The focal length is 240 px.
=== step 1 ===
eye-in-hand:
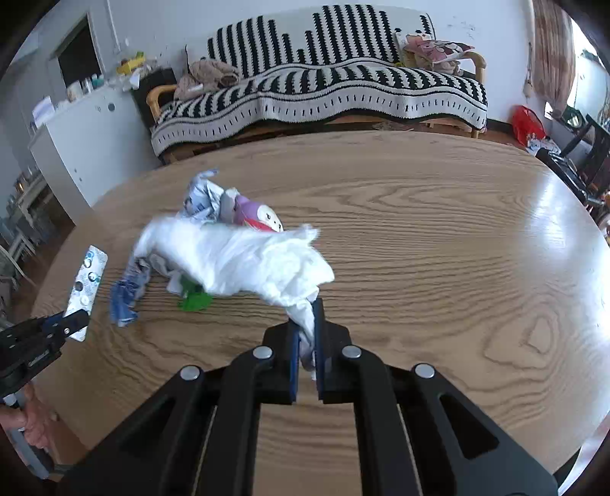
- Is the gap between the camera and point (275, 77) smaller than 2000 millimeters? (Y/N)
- Y
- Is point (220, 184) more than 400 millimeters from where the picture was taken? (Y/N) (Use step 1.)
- N
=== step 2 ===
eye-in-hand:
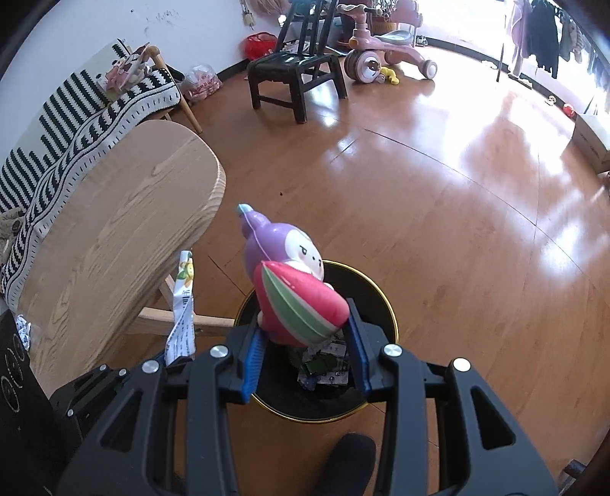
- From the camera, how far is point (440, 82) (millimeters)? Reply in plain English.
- Point (440, 82) lies at roughly 1114 millimeters from the camera.
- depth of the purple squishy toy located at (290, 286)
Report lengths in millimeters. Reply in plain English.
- The purple squishy toy located at (290, 286) sits 93 millimeters from the camera.
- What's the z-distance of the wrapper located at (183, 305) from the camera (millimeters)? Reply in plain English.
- Seen from the camera, the wrapper located at (183, 305) lies at a depth of 155 millimeters.
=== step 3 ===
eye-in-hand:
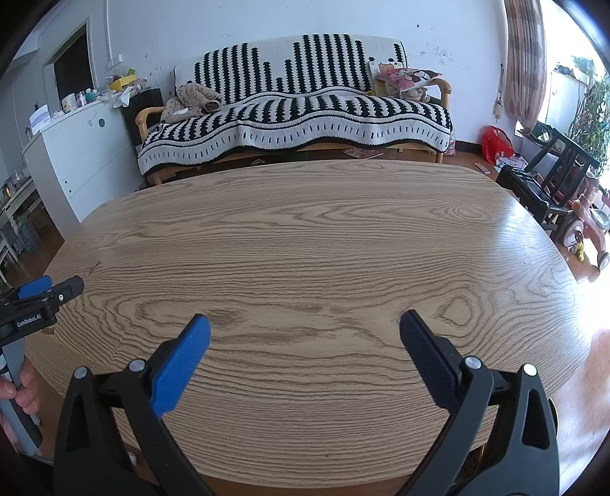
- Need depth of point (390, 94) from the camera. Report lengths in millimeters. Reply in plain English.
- The z-distance from the camera to point (390, 94) is 1092 millimeters.
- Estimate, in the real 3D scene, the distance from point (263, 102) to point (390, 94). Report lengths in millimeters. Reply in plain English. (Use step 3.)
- Point (263, 102) and point (390, 94) are 746 millimeters apart.
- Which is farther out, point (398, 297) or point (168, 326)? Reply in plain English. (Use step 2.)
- Of point (398, 297) and point (168, 326), the one with the larger depth is point (398, 297).
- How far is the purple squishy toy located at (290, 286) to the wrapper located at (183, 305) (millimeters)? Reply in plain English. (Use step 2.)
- From the purple squishy toy located at (290, 286) to the wrapper located at (183, 305) it is 110 millimeters.
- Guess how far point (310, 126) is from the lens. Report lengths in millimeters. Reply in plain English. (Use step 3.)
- The distance between the lens and point (310, 126) is 943 millimeters.
